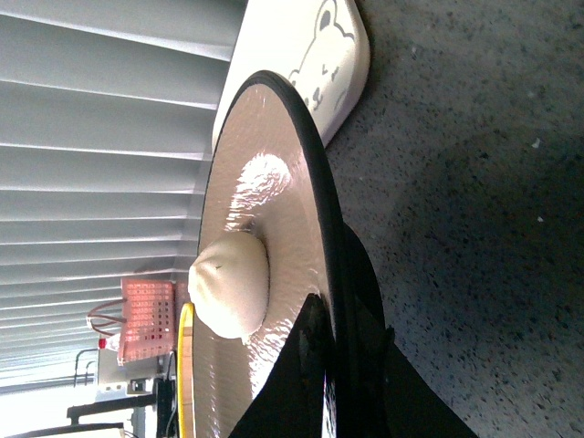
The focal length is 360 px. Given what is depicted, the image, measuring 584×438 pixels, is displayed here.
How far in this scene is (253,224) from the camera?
7.89 inches

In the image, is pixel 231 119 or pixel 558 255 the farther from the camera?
pixel 231 119

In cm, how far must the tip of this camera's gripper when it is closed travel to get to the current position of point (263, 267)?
8.3

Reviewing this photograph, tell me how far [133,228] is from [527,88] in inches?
40.87

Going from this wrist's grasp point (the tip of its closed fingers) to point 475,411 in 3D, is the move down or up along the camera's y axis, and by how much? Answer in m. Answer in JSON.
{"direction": "down", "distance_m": 0.060}

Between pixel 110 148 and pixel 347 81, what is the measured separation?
0.609 meters

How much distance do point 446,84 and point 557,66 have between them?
56 millimetres

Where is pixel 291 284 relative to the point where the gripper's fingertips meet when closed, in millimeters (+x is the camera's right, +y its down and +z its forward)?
(-8, 4, 58)

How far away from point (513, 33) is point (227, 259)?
0.160 meters

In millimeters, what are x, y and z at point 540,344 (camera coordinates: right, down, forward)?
(93, 45, 134)

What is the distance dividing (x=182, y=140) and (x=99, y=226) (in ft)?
1.411

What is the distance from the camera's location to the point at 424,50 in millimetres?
202

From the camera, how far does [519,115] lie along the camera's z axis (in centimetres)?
14.8

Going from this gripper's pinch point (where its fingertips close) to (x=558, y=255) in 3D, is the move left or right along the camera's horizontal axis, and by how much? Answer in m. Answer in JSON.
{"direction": "right", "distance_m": 0.089}

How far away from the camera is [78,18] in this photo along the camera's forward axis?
17.84 inches

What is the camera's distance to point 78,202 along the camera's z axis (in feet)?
2.844

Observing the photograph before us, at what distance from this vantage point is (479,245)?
0.162 meters

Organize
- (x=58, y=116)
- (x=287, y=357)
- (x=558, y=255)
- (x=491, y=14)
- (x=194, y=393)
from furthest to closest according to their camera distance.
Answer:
(x=58, y=116)
(x=194, y=393)
(x=491, y=14)
(x=558, y=255)
(x=287, y=357)

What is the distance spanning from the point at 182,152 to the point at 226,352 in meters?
0.610

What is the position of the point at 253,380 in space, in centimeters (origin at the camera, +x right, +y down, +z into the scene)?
(-2.0, 8.3, 19.0)

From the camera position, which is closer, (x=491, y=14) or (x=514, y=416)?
(x=514, y=416)

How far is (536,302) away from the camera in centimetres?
13.7

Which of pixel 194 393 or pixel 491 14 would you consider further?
pixel 194 393

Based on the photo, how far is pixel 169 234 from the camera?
1.108 meters

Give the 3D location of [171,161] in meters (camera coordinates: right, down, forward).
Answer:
(-0.268, -0.138, 0.802)

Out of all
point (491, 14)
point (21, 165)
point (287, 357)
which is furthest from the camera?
point (21, 165)

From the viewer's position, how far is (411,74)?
21.0 cm
